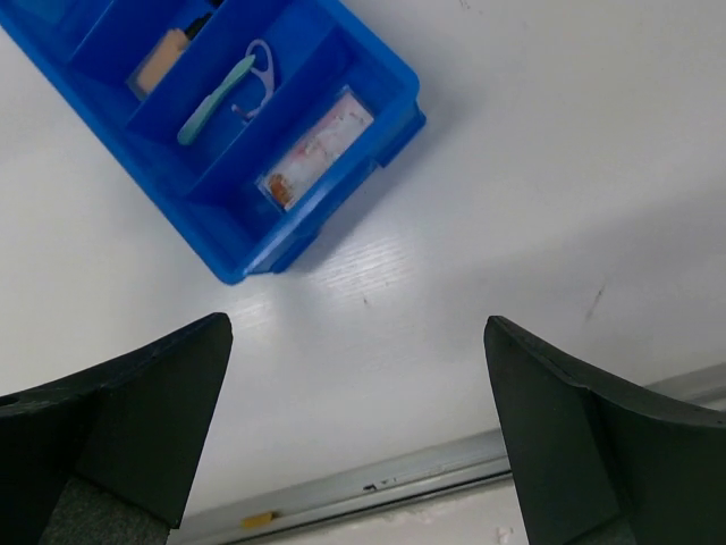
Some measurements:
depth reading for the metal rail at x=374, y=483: 39.3 cm.
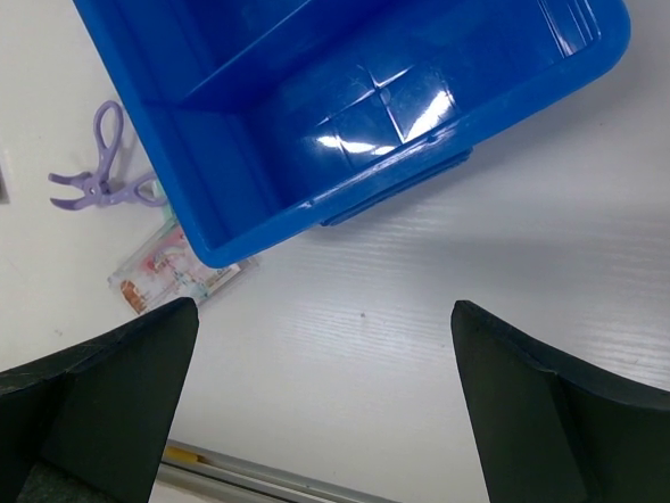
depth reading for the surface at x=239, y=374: 34.2 cm.
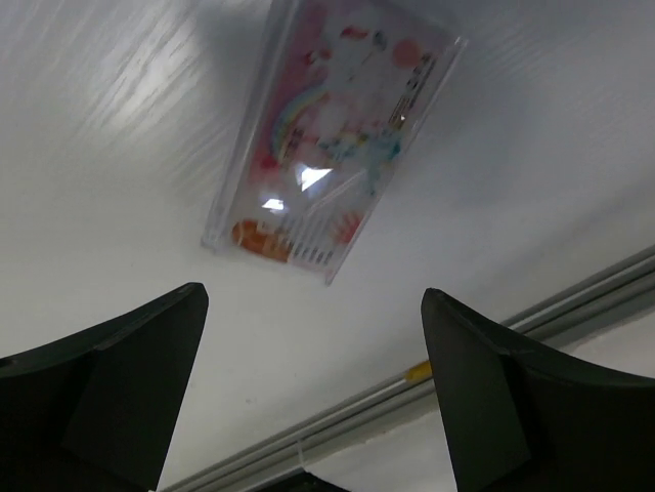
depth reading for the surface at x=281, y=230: 16.5 cm.
